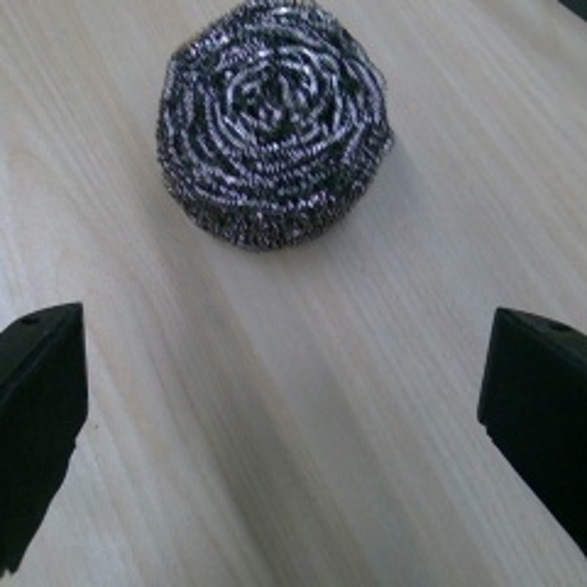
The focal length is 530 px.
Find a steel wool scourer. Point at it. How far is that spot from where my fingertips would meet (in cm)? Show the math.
Where the fingertips would meet: pixel (273, 324), depth ≈ 11.2 cm
Steel wool scourer: pixel (272, 118), depth ≈ 12.2 cm
Forward = object depth - fingertip depth = 12.2 - 11.2 = 1.0 cm
Right of the fingertips ≈ 0.1 cm
Down from the fingertips ≈ -4.7 cm
Total distance = √(forward² + right² + down²) = √(1.0² + 0.1² + (-4.7)²) = 4.8 cm
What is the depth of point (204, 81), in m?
0.125
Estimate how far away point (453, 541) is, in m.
0.142
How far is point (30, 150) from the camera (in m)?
0.164
